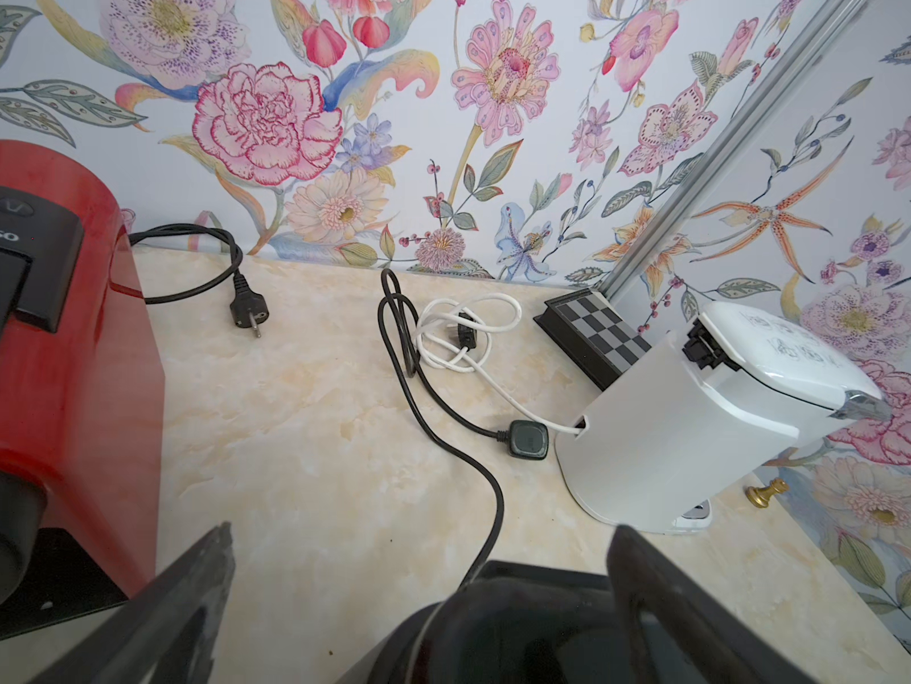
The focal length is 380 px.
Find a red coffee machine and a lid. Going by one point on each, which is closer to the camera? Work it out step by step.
Red coffee machine: at (24, 369), depth ≈ 14.1 cm
Lid: at (779, 352), depth ≈ 31.4 cm
Comparison: 14.1 < 31.4
Closer to the camera: red coffee machine
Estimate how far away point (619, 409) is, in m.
0.404
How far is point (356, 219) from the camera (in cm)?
56.3
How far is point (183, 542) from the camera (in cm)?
27.9
